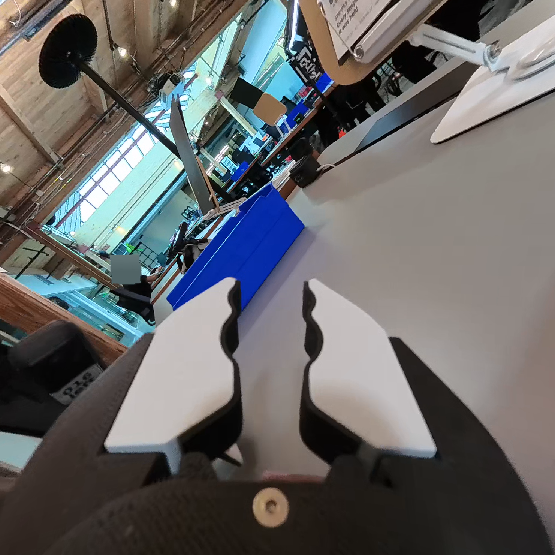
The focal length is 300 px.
- Which lies at the greater depth: pixel x=369, y=412 or pixel x=454, y=333? Reply in plain English.
- Looks like pixel x=454, y=333.
- What's the depth of pixel x=5, y=453 in this frame? No need to be exact. Reply in plain English.
- Estimated at 3.02 m.
- distance from camera to pixel x=226, y=400? No need to be exact. Reply in plain English.
- That's 0.07 m.
- camera distance: pixel x=122, y=410 less than pixel x=511, y=335? True or false?
- true
- Give me the direct distance from pixel x=226, y=400 to pixel x=369, y=412. No need to be exact. Reply in plain English.
- I get 0.03 m.
